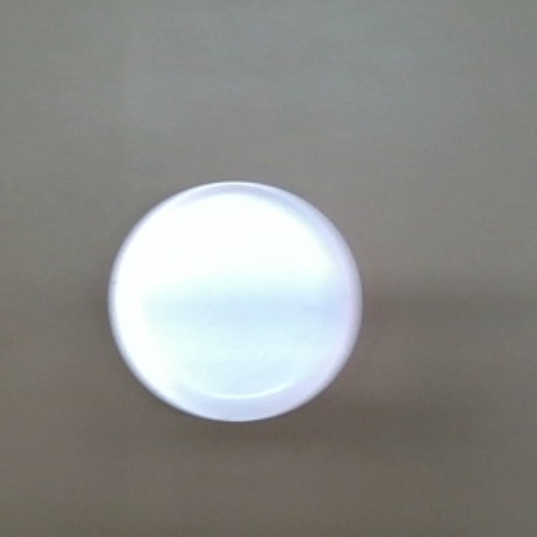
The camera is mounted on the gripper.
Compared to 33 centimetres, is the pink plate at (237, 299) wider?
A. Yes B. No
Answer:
B.
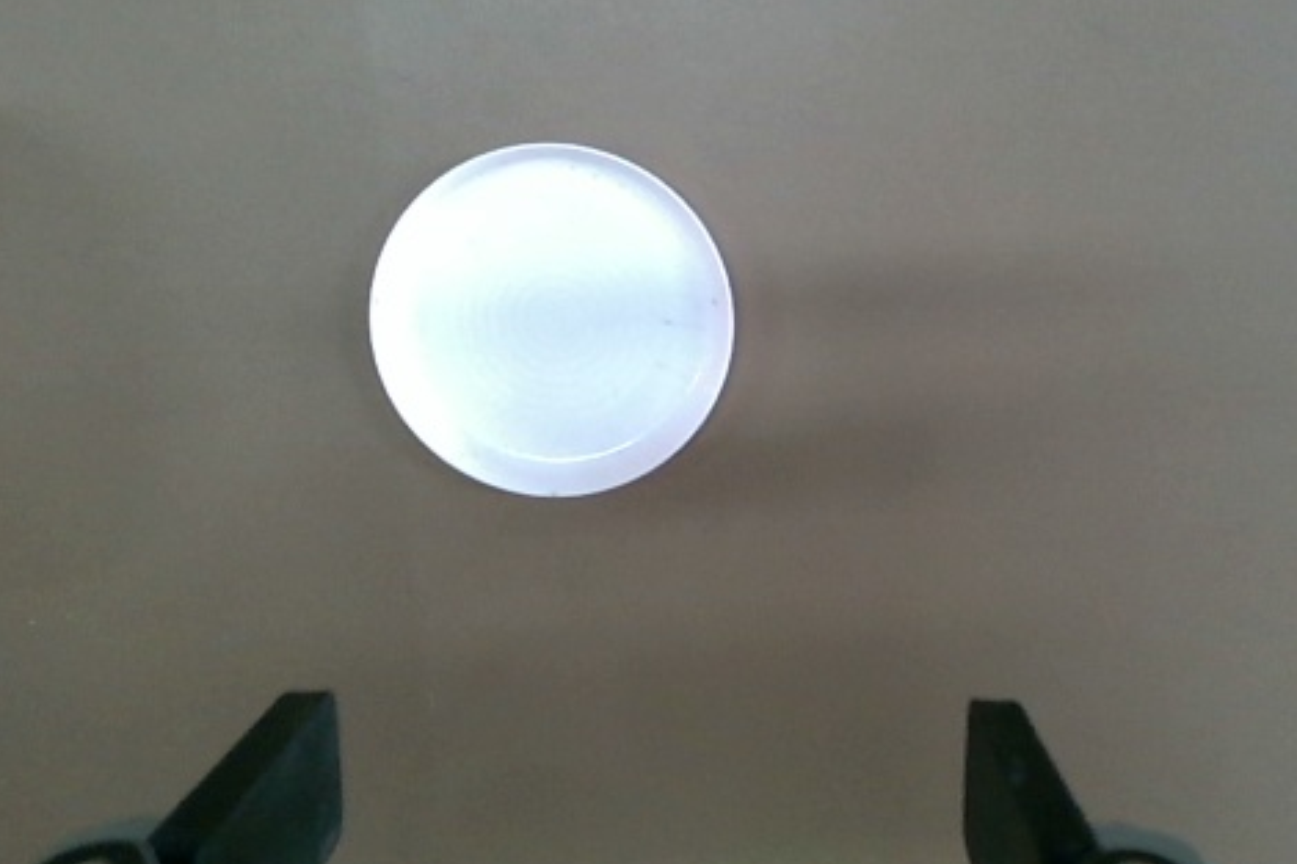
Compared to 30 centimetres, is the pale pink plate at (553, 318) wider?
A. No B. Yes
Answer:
A.
